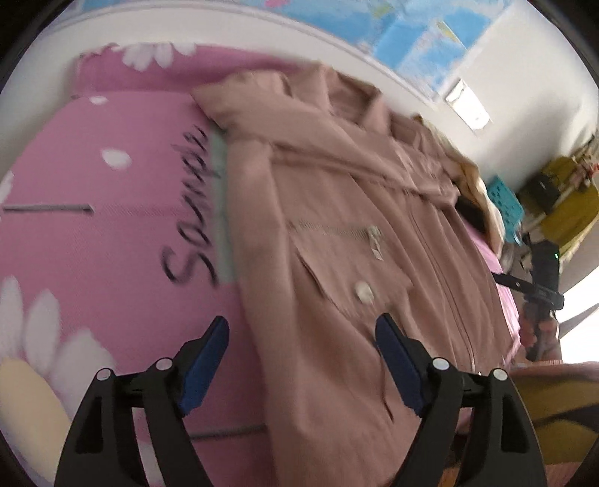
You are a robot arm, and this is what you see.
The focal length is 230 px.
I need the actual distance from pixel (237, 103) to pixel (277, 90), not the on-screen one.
Around 11.1 centimeters.

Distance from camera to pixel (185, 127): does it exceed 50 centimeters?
No

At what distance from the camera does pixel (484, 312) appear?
I'd say 21.1 centimeters.

